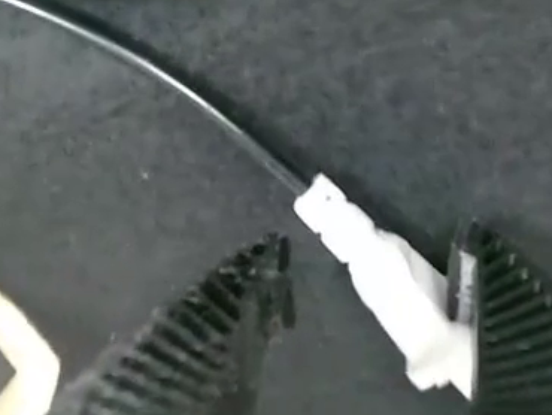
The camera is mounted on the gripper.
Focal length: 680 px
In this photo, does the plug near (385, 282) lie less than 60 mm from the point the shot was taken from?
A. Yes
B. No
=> B
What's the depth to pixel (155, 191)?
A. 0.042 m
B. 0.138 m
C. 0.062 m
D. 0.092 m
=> B
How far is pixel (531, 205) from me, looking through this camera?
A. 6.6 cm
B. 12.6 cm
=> B
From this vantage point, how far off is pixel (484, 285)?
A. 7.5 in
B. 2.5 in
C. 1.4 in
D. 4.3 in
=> D
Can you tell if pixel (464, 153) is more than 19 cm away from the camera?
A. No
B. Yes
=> A
